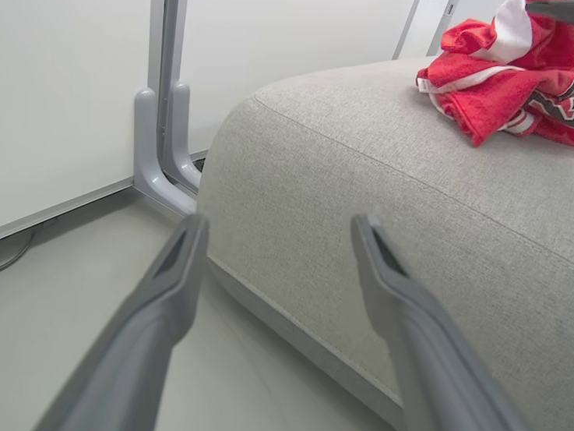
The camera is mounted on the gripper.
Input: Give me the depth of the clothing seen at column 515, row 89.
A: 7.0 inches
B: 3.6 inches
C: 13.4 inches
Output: C
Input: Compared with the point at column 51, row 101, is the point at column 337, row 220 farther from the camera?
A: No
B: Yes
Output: A
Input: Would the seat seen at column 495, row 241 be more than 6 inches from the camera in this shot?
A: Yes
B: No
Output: A
